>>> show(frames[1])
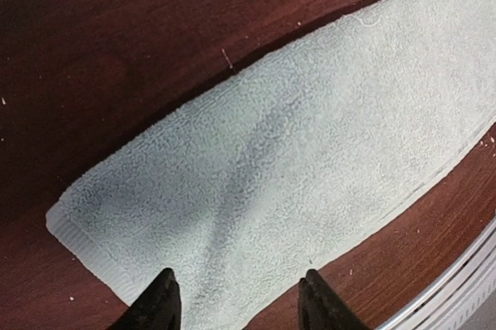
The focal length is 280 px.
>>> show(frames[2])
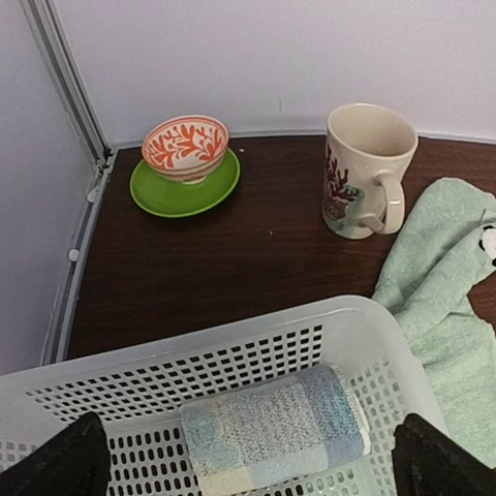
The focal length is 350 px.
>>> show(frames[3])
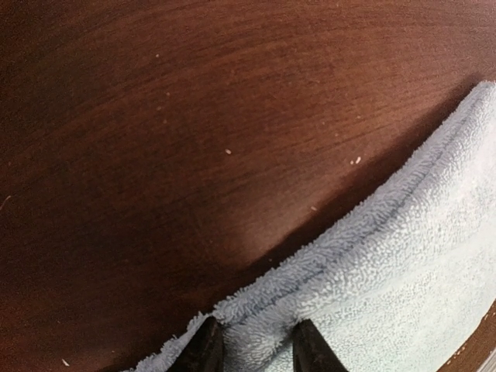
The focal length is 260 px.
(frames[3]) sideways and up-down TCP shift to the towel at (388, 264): Right 57 millimetres, up 17 millimetres.
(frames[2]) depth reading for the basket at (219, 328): 237 millimetres.
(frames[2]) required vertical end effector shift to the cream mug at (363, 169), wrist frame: Up 37 millimetres.
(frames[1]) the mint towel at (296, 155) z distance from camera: 146 millimetres.
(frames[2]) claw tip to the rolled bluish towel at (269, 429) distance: 167 millimetres.
